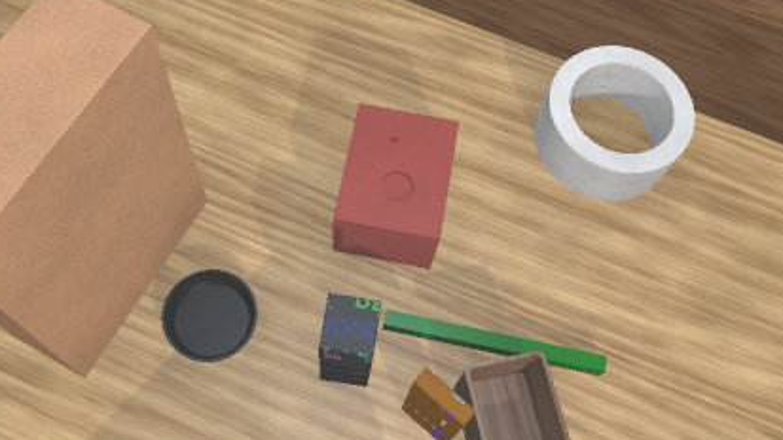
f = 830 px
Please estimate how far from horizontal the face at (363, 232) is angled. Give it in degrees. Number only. 88
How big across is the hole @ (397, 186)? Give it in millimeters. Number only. 23
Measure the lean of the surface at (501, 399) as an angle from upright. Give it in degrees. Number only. 90
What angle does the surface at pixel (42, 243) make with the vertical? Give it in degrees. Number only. 0
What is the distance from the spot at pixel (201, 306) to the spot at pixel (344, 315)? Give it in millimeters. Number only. 129
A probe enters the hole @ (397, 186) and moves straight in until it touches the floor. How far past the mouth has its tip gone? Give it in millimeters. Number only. 3
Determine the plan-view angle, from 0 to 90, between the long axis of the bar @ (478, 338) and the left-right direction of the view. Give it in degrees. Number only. 11
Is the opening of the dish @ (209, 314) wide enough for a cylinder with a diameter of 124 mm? No.
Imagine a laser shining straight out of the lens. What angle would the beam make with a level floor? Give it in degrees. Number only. 67
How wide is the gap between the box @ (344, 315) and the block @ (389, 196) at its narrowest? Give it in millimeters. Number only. 57
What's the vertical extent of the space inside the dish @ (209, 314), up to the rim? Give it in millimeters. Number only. 13
